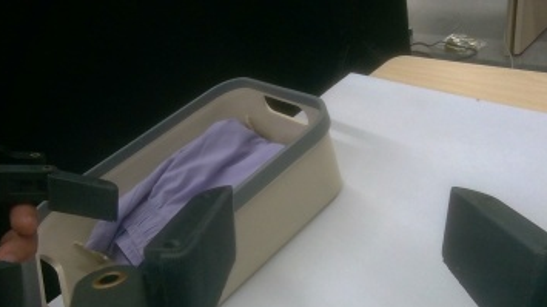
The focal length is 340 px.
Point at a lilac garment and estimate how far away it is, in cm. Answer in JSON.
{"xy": [214, 162], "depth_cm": 37.8}
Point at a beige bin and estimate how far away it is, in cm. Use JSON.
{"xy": [291, 187], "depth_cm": 28.0}
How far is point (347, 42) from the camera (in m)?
1.43
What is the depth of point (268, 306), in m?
0.27
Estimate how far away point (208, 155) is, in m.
0.39
